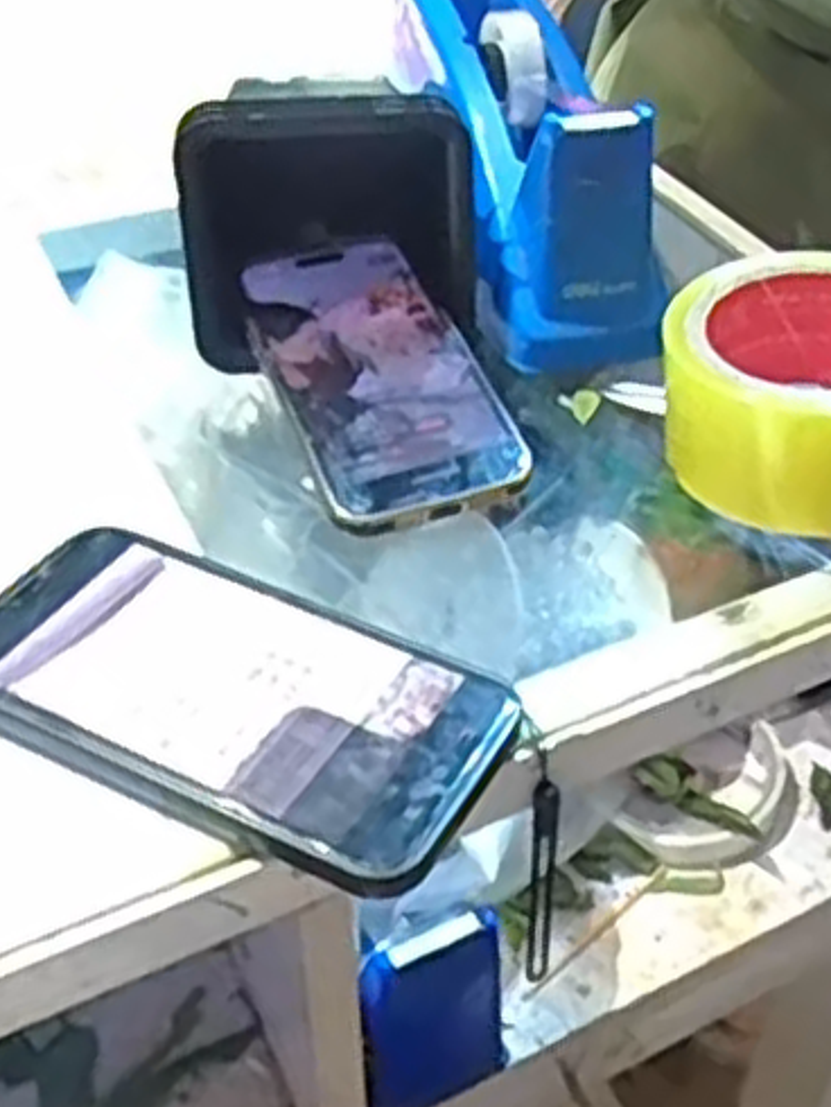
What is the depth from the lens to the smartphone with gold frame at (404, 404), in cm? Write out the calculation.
Edges: (318, 248), (448, 514)
Actual size parallel to the image plane ≈ 11.0 cm
Apparent size = √((448 − 318)² + (514 − 248)²) = 296 px
Focal length ≈ 1360 px
Distance = focal length × actual size / apparent size = 1360 × 11.0 / 296 = 50.5 cm
